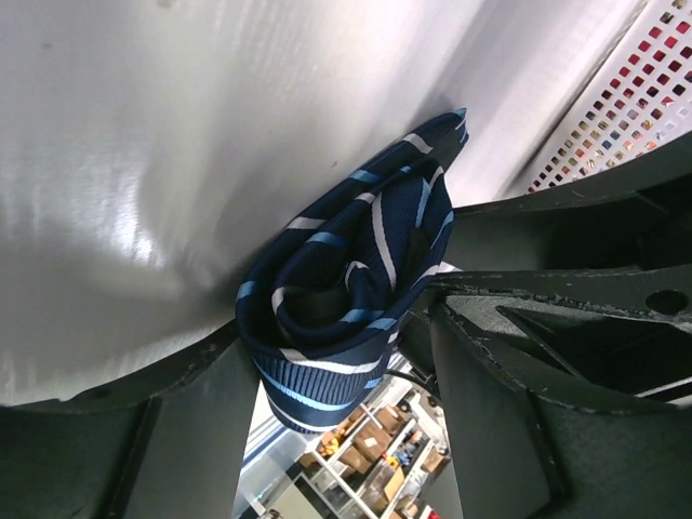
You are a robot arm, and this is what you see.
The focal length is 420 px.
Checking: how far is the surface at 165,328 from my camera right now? 10.9 centimeters.
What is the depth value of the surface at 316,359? 10.6 centimeters.
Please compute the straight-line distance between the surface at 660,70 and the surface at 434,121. 29.2 centimeters.
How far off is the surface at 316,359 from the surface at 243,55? 7.0 centimeters.
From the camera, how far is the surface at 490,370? 8.8 centimeters.
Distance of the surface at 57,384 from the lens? 9.0 centimeters.
